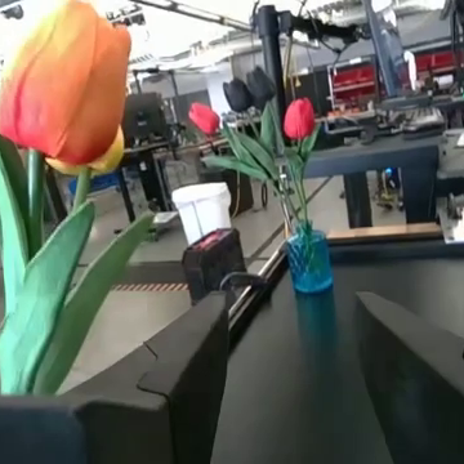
If you slide a card upward over the picture from the bottom, which of the green leaf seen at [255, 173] or the blue vase disappears later? Answer in JSON.
=> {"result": "the green leaf"}
Would cropping away the left half of the photo leave the blue vase in it? Answer in JSON.
=> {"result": "yes"}
To slide the blue vase to the nearest side edge of the photo, which way should it move, left or right? Answer in JSON.
=> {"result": "right"}
If y counts upward from the bottom of the image, does max(y of the green leaf, y of the blue vase) equal the y of the green leaf? Answer in JSON.
=> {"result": "yes"}
